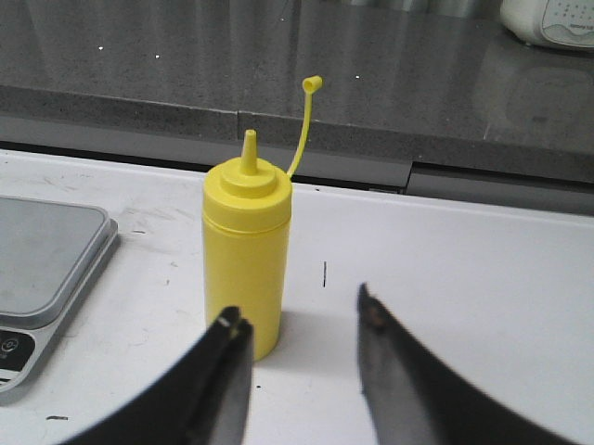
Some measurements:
**Question:** In which direction and by how much should the end effector translate sideways to align with the bottle at <248, 192>? Use a full sentence.
**Answer:** The lateral shift required before the jaws line up with the bottle at <248, 192> is 3.3cm to the left.

**Question:** Would you need to slide right to line up with the scale at <57, 246>? Reply YES or NO.
**Answer:** NO.

**Question:** Depth of the scale at <57, 246> from the viewer? Use a full sentence.
**Answer:** Seen from the camera, the scale at <57, 246> lies at a depth of 42.3cm.

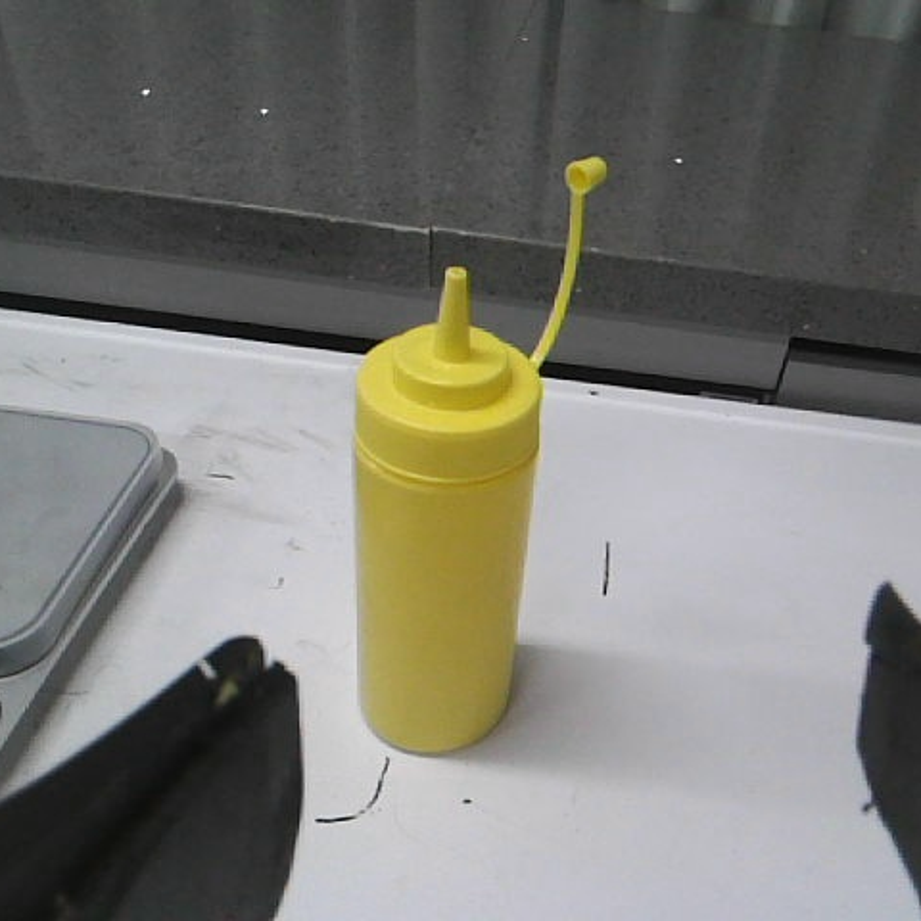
**Question:** In which direction and by how much should the end effector translate sideways to align with the scale at <58, 499>? Use a full sentence.
**Answer:** The lateral shift required before the jaws line up with the scale at <58, 499> is 22.6cm to the left.

**Question:** Would you need to slide right to line up with the bottle at <448, 394>? Reply YES or NO.
**Answer:** NO.

**Question:** Depth of the bottle at <448, 394> from the viewer? Use a full sentence.
**Answer:** Seen from the camera, the bottle at <448, 394> lies at a depth of 28.7cm.

